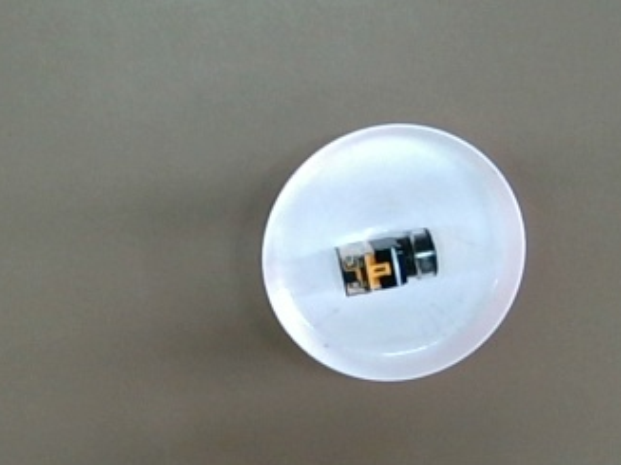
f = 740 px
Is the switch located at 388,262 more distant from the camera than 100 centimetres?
No.
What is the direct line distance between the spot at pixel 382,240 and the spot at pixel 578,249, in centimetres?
Estimated: 14.5 centimetres.
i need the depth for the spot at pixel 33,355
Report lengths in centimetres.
Estimated at 54.0 centimetres.
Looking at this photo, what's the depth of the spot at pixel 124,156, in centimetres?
The camera is 51.6 centimetres from the spot at pixel 124,156.
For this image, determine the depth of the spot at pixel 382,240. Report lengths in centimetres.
About 52.8 centimetres from the camera.
